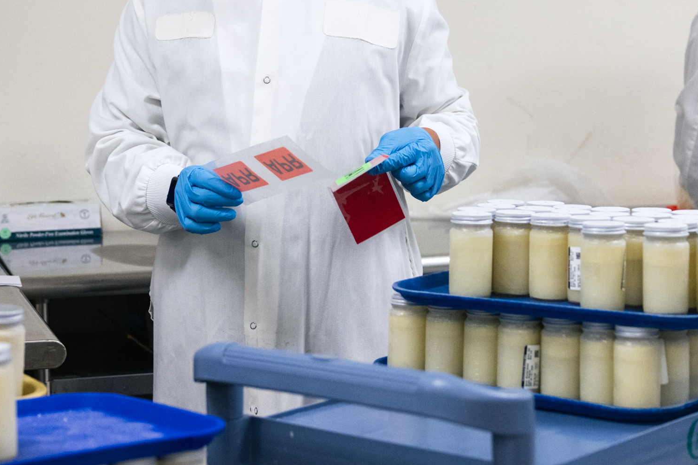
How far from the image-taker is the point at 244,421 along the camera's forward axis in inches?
55.1

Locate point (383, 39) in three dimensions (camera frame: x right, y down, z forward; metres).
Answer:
(0.06, -0.36, 2.17)

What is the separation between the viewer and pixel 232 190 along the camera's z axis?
1.97 metres

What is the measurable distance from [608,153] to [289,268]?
1.81m

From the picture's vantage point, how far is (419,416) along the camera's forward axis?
143 centimetres

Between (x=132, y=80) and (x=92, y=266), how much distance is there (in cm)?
59

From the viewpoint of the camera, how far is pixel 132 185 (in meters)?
2.08

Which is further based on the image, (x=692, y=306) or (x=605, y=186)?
(x=605, y=186)

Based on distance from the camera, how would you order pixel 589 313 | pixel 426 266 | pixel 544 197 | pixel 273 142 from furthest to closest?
pixel 544 197, pixel 426 266, pixel 273 142, pixel 589 313

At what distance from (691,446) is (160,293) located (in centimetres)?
109

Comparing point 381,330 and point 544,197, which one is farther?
point 544,197

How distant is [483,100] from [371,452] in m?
2.32

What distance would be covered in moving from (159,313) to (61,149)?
1089 mm

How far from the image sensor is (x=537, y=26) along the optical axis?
3.55m

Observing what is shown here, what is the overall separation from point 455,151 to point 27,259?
3.68 ft

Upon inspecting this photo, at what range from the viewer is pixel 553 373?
150 cm

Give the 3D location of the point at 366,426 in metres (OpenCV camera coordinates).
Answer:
(0.02, 0.23, 1.44)

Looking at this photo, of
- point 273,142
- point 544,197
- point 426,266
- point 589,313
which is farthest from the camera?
point 544,197

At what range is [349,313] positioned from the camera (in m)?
2.13

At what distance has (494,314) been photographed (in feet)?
5.17

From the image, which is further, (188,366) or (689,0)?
(689,0)

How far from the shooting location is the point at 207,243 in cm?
213

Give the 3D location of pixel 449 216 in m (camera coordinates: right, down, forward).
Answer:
(0.29, -0.05, 3.47)
